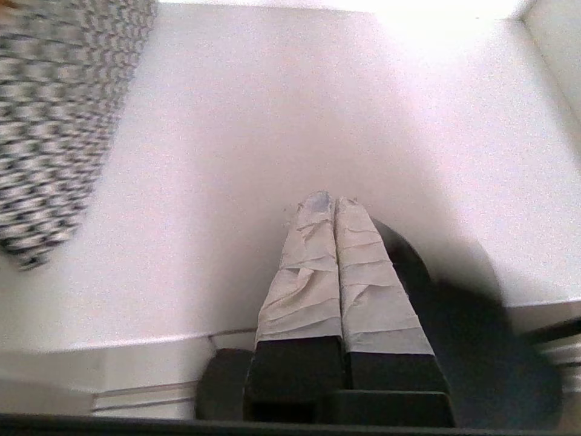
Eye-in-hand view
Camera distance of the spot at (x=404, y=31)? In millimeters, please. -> The spot at (x=404, y=31) sits about 604 mm away.
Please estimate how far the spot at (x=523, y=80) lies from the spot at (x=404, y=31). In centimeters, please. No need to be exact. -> About 20 cm.
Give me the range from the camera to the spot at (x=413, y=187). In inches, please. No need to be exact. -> About 19 in from the camera.
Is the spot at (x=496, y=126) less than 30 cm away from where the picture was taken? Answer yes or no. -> no
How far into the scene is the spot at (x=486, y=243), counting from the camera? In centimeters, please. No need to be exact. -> I'd estimate 45 cm.
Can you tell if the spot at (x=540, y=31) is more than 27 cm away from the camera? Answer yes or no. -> yes
